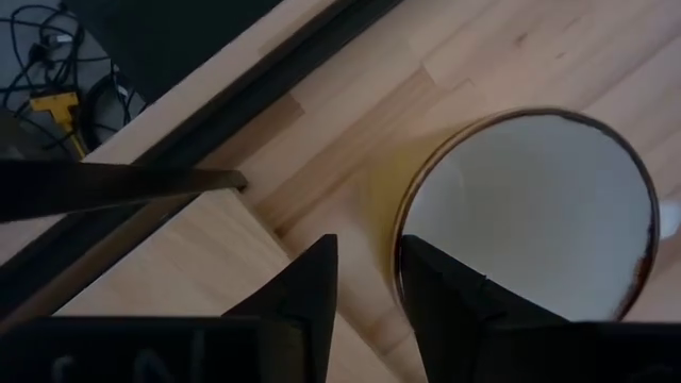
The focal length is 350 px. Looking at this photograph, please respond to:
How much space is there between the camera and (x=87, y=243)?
0.192m

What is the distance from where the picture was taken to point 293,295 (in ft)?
0.218

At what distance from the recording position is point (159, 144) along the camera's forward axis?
0.192 meters

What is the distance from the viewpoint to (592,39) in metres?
0.231

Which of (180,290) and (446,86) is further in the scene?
(446,86)

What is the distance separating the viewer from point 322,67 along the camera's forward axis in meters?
0.212

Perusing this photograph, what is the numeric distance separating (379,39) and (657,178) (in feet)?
0.752

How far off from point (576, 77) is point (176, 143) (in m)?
0.262

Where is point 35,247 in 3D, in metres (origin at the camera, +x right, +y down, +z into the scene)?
(-0.172, 0.030, 0.191)

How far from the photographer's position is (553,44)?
0.748 ft

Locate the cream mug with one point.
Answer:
(533, 213)

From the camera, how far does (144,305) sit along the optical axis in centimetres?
17.9

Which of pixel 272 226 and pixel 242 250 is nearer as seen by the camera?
pixel 242 250

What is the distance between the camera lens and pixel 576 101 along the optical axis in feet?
0.771

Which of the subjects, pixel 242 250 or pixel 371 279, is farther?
pixel 371 279

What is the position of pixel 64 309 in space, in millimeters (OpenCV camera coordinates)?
(-142, 58, 174)

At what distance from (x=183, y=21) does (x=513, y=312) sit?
558 millimetres

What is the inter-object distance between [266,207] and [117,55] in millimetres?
435
